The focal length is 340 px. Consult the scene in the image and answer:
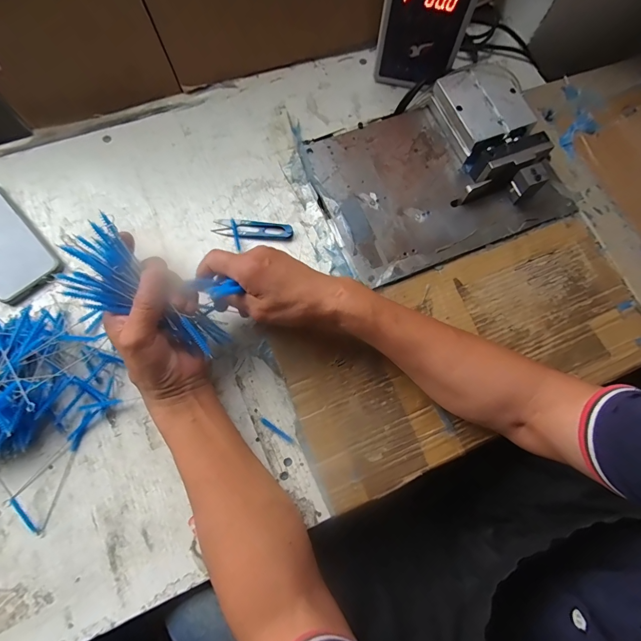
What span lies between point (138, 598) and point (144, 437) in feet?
0.500

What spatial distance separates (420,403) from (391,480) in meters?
0.090

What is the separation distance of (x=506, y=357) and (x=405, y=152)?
1.027 feet

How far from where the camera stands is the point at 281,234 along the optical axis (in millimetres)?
447

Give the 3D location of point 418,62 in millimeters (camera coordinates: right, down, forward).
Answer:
(138, -361, 481)

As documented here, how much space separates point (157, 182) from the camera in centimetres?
47.2

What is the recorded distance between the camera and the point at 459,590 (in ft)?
1.326

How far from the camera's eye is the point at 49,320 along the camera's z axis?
404mm

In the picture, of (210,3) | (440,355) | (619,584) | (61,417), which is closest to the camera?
(619,584)

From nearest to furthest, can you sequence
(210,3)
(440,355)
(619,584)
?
(619,584)
(440,355)
(210,3)

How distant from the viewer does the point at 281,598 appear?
279 millimetres

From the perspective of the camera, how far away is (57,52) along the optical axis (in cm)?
46.2

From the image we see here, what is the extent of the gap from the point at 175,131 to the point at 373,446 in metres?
0.500

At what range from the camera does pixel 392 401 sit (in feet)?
1.280

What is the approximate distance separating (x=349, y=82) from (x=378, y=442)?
52.0 centimetres

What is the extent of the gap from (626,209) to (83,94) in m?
0.808

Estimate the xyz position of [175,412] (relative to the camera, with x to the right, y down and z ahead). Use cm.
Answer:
(-13.9, 8.9, 33.3)

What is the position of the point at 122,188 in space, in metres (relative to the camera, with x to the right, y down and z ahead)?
(-0.264, -0.175, 0.469)

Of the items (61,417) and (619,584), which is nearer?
(619,584)

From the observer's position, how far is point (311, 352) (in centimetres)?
40.5

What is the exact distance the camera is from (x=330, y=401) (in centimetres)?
39.3

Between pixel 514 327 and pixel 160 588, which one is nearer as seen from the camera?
pixel 160 588

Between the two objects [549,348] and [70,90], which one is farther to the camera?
[70,90]
